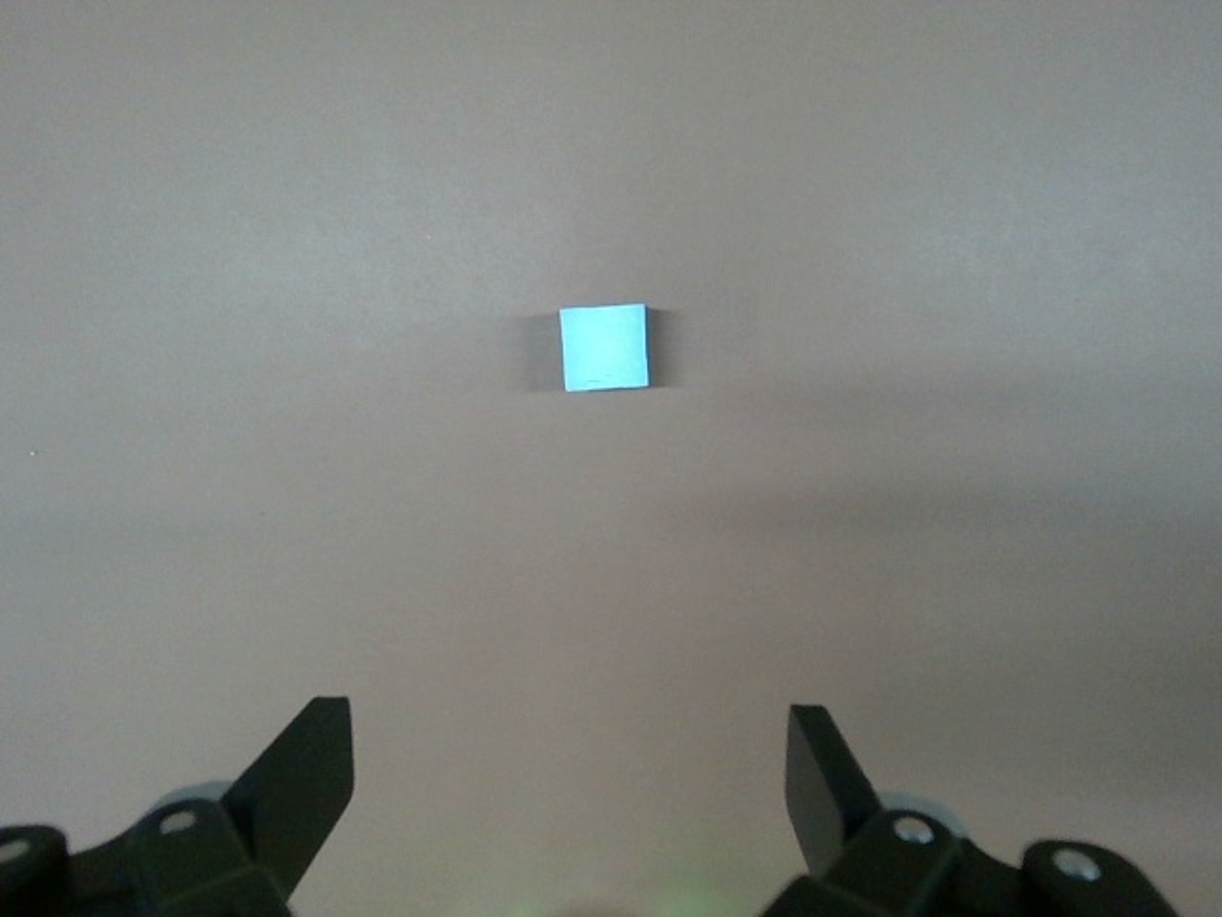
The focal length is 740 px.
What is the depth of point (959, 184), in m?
0.566
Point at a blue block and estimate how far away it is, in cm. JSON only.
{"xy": [600, 335], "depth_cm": 53.3}
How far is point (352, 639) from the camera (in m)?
0.644
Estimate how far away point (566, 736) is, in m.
0.658
